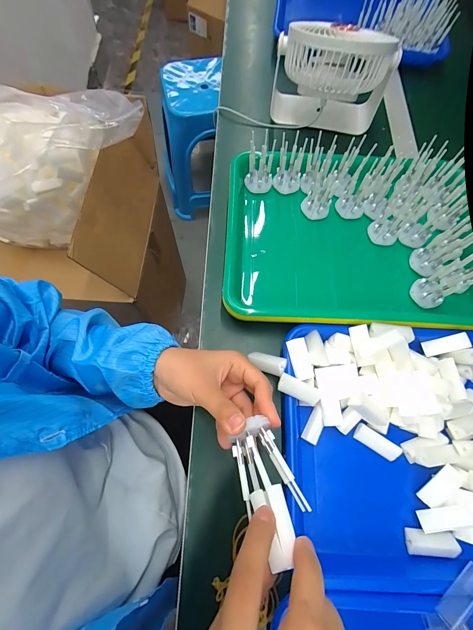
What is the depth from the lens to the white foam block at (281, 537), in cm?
19.1
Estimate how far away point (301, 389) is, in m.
0.308
